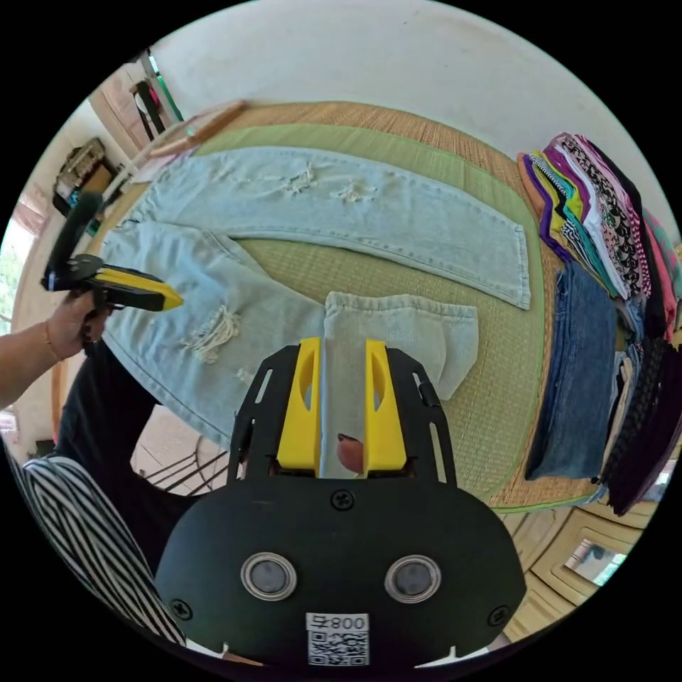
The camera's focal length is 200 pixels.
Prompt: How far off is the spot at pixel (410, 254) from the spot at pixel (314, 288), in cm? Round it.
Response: Approx. 14 centimetres.

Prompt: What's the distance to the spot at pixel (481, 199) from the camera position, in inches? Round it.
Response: Approx. 11 inches.

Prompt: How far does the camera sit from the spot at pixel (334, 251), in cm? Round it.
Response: Approx. 25 centimetres.

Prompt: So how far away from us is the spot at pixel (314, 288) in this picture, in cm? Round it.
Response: Approx. 24 centimetres.

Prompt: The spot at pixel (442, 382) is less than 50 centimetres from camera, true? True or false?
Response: True.

